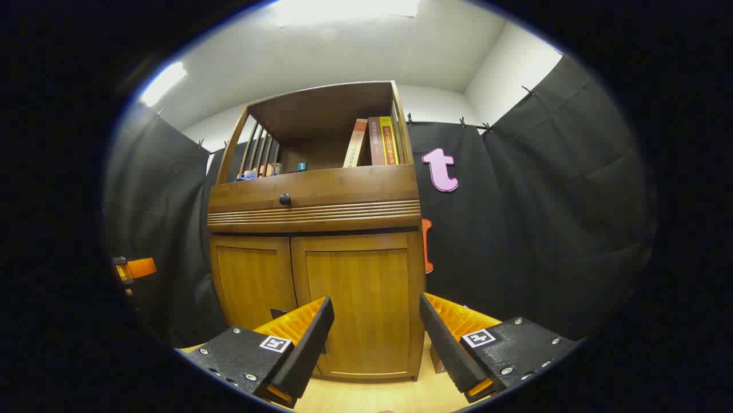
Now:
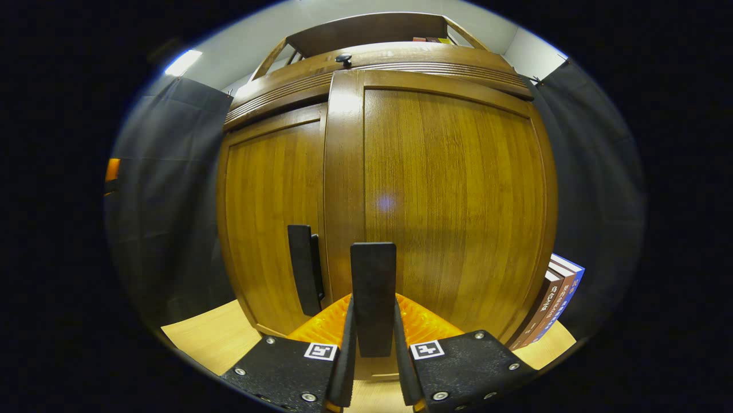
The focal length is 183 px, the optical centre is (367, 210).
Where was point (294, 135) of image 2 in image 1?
[263, 256]
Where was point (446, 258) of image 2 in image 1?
[348, 326]
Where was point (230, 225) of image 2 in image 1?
[226, 296]
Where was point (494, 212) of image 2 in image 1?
[373, 305]
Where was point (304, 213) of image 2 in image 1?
[276, 301]
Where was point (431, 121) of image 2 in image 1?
[334, 261]
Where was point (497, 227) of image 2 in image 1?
[376, 312]
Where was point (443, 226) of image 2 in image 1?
[343, 312]
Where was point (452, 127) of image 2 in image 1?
[346, 264]
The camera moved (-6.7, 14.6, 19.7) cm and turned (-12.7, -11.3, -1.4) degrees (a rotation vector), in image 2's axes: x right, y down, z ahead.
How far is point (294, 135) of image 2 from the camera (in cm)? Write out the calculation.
Same point in image 1: (263, 256)
Lens distortion: too large to triangulate
Depth by eye ≈ 22.6 cm
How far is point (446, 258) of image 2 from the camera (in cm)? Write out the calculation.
Same point in image 1: (348, 326)
Lens distortion: too large to triangulate
Depth by eye ≈ 18.4 cm
